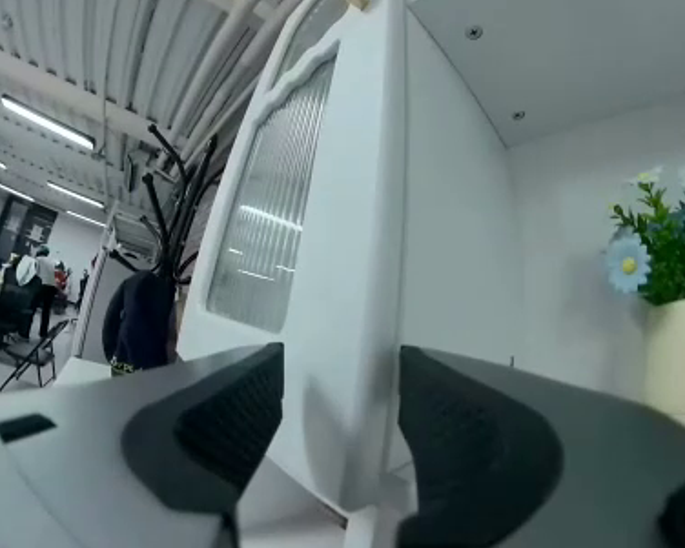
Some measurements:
I'm checking: the spot at (392, 157) further than 0.3m from the camera?
1. Yes
2. No
2. No
Estimate, in the real 3D scene, the distance from the spot at (126, 217) to the spot at (538, 115).
1. 1.384m
2. 3.356m
3. 5.226m
4. 2.155m
2. 3.356m
Can you tell how far the spot at (305, 461) is from the camera?
1. 0.541m
2. 0.065m
3. 0.132m
4. 0.267m
3. 0.132m
How far from the camera would you say the spot at (432, 246) is?
1. 0.141m
2. 0.030m
3. 0.305m
4. 0.065m
1. 0.141m
